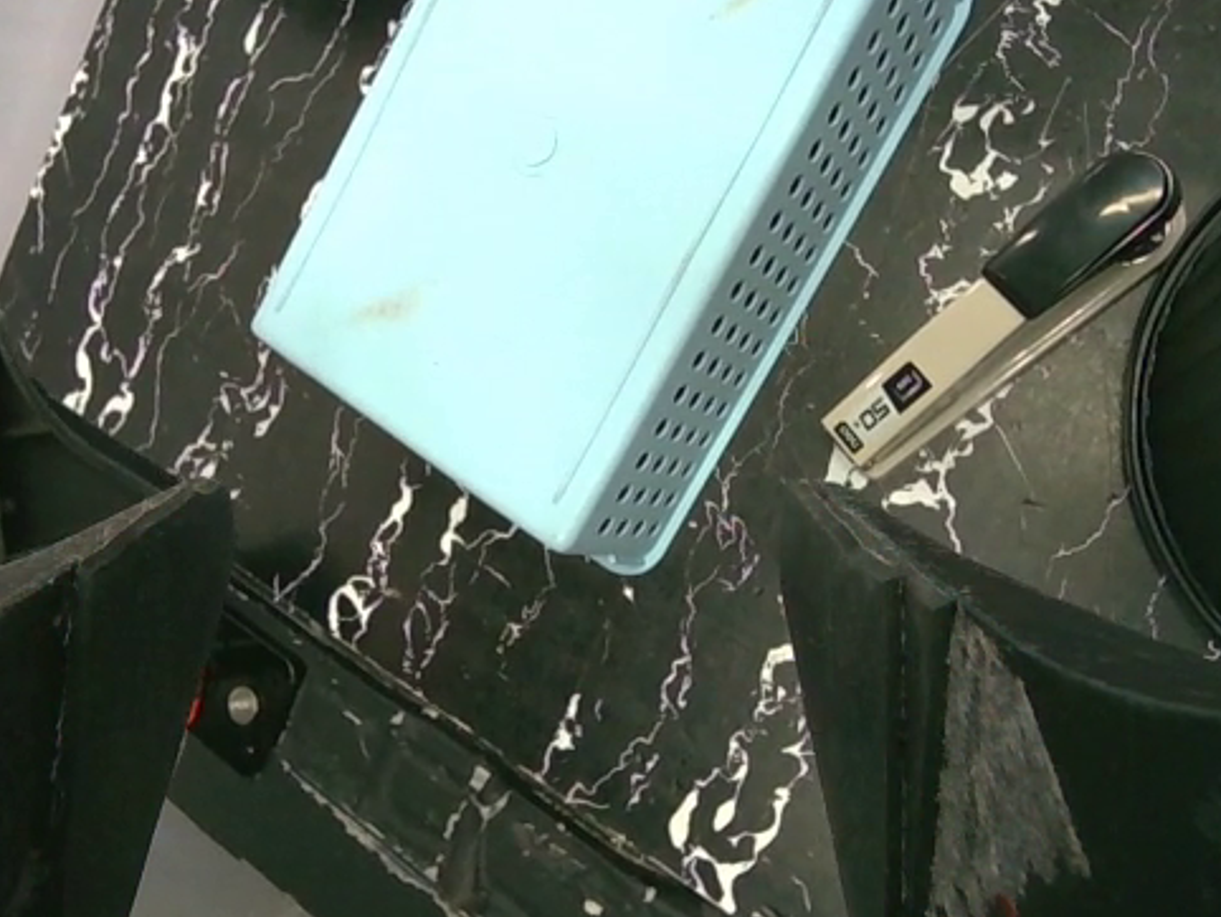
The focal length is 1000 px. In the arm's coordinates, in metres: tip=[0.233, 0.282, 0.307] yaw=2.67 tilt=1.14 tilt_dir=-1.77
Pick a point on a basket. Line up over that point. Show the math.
Basket: pixel (637, 112)
Spot straight below the gripper: (875, 543)
Error right in the picture ~ -0.062 m
Error up in the picture ~ 0.161 m
Picture right, in the arm's axes = (cos(yaw), sin(yaw)) = (cos(2.67), sin(2.67)) = (-0.891, 0.454)
Picture up, in the arm's axes = (-sin(yaw), cos(yaw)) = (-0.454, -0.891)
Move = error right * picture right + error up * picture up = -0.062 * (-0.891, 0.454) + 0.161 * (-0.454, -0.891) = (-0.018, -0.172) m
New position = tip + move = (0.233, 0.282) + (-0.018, -0.172) = (0.215, 0.110) m
Distance to move = sqrt((-0.018)**2 + (-0.172)**2) = 0.173 m
Lined up before the move (within 0.02 m)? 0.173 >= 0.02, so no
